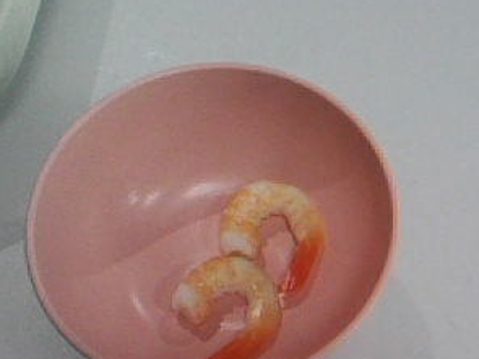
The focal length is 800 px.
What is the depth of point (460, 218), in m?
0.36
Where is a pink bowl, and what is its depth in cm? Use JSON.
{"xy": [135, 185], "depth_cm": 33.1}
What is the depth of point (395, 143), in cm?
37.6
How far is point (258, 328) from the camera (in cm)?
32.1
